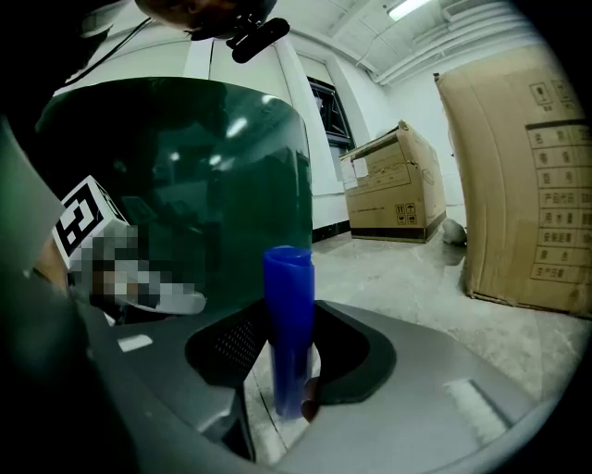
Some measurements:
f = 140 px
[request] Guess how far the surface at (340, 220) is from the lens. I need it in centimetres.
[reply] The camera is 104.8 centimetres from the surface at (340, 220).
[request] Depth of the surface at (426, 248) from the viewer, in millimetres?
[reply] 417 millimetres, roughly.
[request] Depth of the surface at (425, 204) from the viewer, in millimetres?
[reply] 448 millimetres from the camera.
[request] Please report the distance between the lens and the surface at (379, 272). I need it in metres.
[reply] Maybe 0.372 metres.
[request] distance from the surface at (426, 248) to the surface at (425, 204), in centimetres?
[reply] It's about 18.3 centimetres.
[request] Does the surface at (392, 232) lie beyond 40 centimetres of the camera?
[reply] yes
